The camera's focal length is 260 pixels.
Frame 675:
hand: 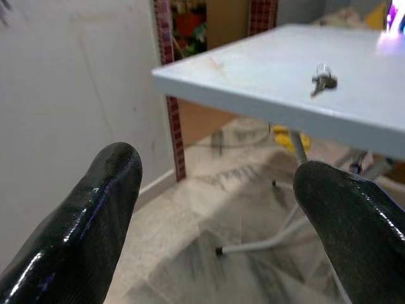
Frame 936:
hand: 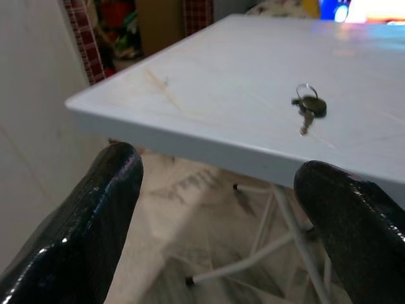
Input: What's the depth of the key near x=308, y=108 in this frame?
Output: 13.5in
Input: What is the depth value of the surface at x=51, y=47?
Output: 31.0in
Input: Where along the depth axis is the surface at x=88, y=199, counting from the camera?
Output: 2.6in
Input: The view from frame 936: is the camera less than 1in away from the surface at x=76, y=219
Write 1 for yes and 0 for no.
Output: 0
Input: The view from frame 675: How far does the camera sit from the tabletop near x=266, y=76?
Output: 21.0in
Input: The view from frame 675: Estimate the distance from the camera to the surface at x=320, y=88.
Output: 18.0in
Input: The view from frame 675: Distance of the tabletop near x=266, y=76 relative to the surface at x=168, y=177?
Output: 36.2in
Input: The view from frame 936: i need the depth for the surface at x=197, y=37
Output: 30.6in
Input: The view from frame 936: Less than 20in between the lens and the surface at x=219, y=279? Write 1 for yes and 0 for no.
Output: 0
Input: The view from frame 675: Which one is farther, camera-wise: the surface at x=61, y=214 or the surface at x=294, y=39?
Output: the surface at x=294, y=39
